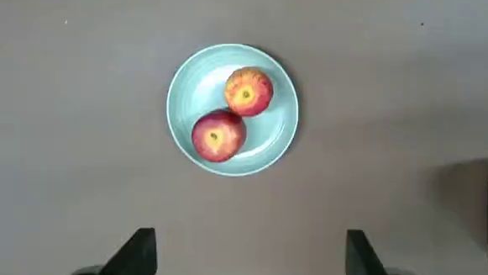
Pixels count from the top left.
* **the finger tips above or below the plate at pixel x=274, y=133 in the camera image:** below
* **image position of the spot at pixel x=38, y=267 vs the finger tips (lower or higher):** lower
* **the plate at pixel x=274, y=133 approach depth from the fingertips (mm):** 355
